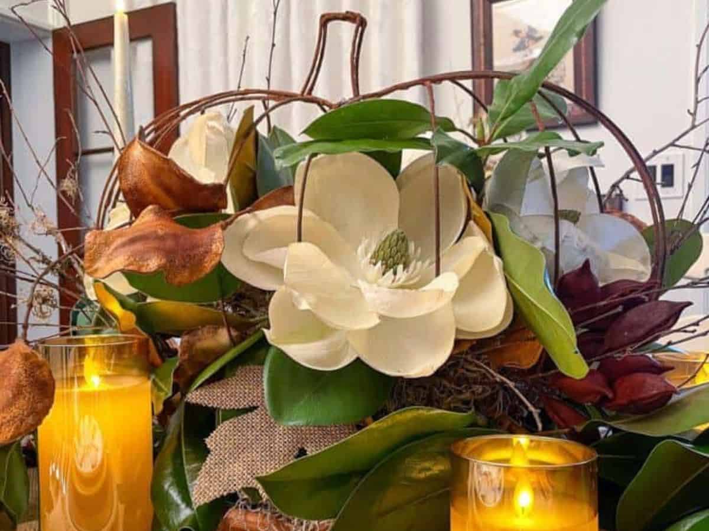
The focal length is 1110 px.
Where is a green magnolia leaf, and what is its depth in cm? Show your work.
Position in the image: (351, 462)
Opposite edges: (274, 502), (474, 413)
Apparent size = sqrt((474 - 274)**2 + (502 - 413)**2) = 219 px
Physical size ~ 14.0 cm
Depth = focal length * physical size / apparent size = 1110 * 14.0 / 219 = 71.0 cm
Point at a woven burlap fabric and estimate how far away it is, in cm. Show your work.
Position in the image: (249, 436)
Opposite edges: (197, 477), (350, 425)
Apparent size = sqrt((350 - 197)**2 + (477 - 425)**2) = 162 px
Physical size ~ 11.3 cm
Depth = focal length * physical size / apparent size = 1110 * 11.3 / 162 = 77.4 cm
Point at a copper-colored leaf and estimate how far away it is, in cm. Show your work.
Position in the image: (155, 249)
Opposite edges: (86, 249), (223, 248)
Apparent size = sqrt((223 - 86)**2 + (249 - 248)**2) = 137 px
Physical size ~ 8.6 cm
Depth = focal length * physical size / apparent size = 1110 * 8.6 / 137 = 69.7 cm
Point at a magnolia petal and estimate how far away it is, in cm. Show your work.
Position in the image: (286, 235)
Opposite edges: (247, 235), (354, 251)
Apparent size = sqrt((354 - 247)**2 + (251 - 235)**2) = 108 px
Physical size ~ 7.3 cm
Depth = focal length * physical size / apparent size = 1110 * 7.3 / 108 = 75.0 cm
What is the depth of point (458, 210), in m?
0.760
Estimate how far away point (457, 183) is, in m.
0.760
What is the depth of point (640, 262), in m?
0.809
